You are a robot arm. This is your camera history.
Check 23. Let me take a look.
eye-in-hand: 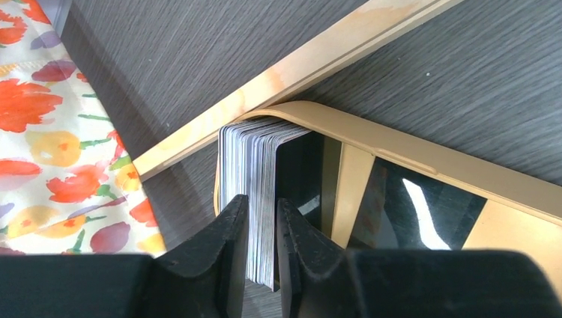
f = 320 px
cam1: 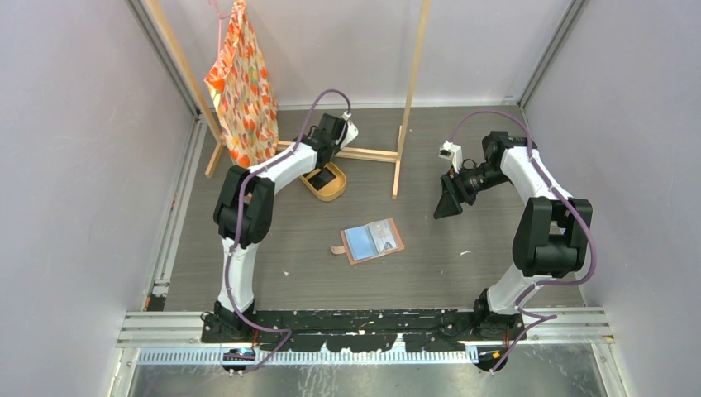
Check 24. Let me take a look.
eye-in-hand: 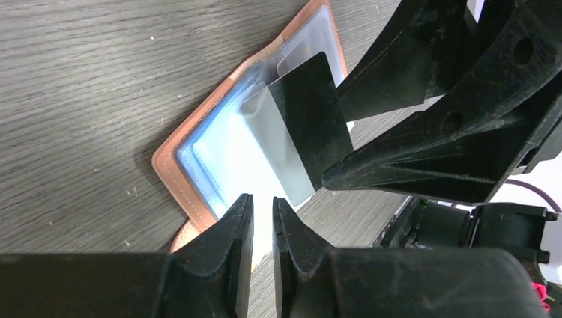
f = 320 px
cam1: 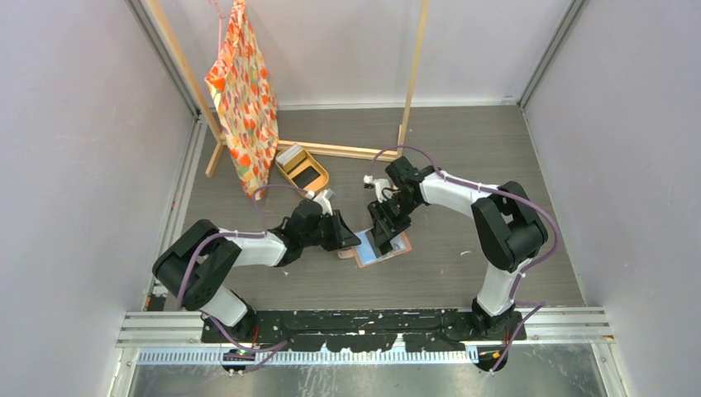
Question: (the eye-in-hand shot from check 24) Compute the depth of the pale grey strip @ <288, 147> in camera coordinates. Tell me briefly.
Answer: Around 187 mm.

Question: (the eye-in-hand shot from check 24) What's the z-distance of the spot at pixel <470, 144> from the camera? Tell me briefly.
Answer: It's roughly 140 mm from the lens.

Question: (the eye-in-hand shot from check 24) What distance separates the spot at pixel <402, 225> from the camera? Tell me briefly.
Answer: Estimated at 416 mm.

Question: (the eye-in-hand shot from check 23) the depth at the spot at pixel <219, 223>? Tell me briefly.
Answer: Around 105 mm.

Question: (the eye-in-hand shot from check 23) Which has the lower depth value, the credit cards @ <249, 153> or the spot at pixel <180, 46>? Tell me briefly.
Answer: Pretty sure it's the credit cards @ <249, 153>.

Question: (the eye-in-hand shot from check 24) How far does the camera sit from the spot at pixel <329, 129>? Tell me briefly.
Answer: Around 195 mm.

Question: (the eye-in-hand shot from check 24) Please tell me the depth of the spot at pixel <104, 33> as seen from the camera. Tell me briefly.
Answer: Roughly 113 mm.

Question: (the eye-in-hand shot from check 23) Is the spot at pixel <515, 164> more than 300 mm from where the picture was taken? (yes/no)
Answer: no

